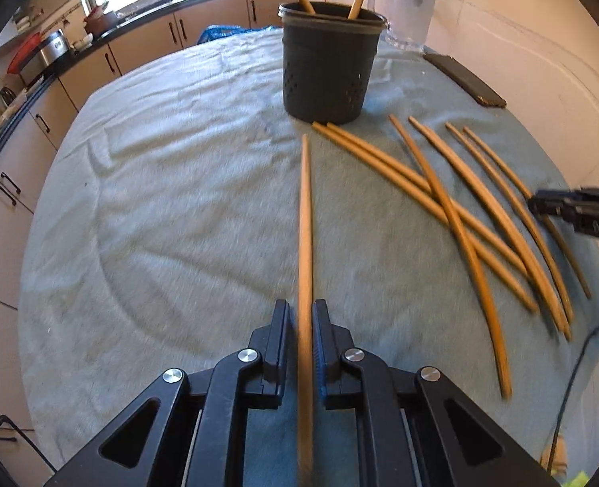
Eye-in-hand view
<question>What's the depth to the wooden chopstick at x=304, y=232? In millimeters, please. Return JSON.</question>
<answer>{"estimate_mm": 146}</answer>
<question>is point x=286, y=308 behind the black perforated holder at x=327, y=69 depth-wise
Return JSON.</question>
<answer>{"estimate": false}</answer>
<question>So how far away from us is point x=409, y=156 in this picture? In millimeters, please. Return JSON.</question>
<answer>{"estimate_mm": 182}</answer>
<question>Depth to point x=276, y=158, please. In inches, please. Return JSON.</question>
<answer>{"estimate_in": 7.0}</answer>
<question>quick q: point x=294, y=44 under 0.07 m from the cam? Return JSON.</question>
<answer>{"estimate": false}</answer>
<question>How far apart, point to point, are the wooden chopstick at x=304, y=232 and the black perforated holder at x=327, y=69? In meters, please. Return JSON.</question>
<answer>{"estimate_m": 0.121}</answer>
